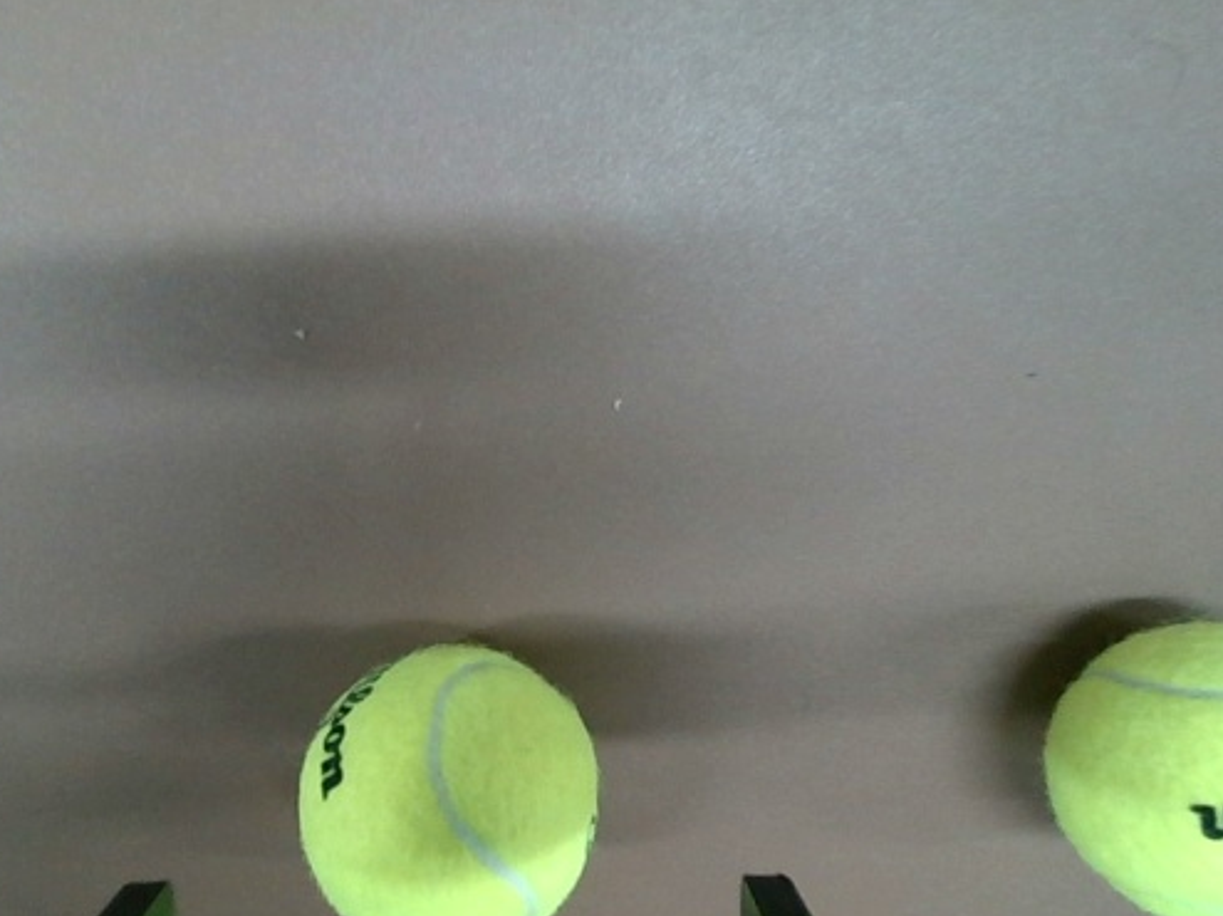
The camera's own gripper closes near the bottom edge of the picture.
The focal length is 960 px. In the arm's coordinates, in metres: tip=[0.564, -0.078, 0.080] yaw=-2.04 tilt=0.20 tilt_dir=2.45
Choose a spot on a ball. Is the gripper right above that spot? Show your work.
Ball: pixel (449, 786)
Going straight down, the gripper lands at: (471, 815)
Offset right in the picture ~ -0.005 m
Offset up in the picture ~ 0.005 m
Picture right, in the arm's axes = (cos(yaw), sin(yaw)) = (cos(-2.04), sin(-2.04)) = (-0.452, -0.892)
Picture up, in the arm's axes = (-sin(yaw), cos(yaw)) = (0.892, -0.452)
Move = offset right * picture right + offset up * picture up = -0.005 * (-0.452, -0.892) + 0.005 * (0.892, -0.452) = (0.007, 0.002) m
Goal = tip + move = (0.564, -0.078) + (0.007, 0.002) = (0.571, -0.076) m
Distance to move = sqrt(0.007**2 + 0.002**2) = 0.007 m
Lined up (within 0.02 m)? 0.007 < 0.02, so yes
